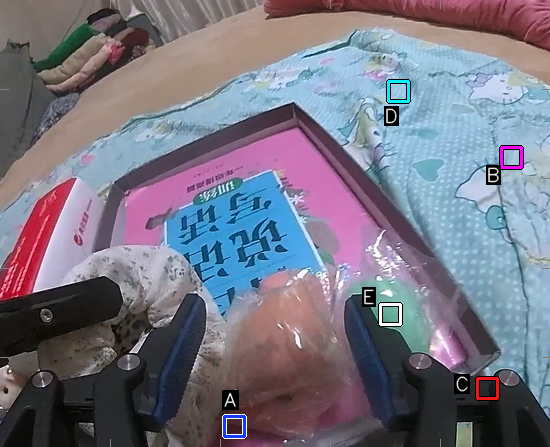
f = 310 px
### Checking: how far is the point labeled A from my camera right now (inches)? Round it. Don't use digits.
Six inches.

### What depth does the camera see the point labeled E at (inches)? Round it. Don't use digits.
Five inches.

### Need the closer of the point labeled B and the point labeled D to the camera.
The point labeled B.

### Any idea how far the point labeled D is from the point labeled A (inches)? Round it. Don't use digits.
Fourteen inches.

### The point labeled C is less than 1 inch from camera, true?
Nope.

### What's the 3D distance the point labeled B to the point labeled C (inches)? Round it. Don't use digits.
Nine inches.

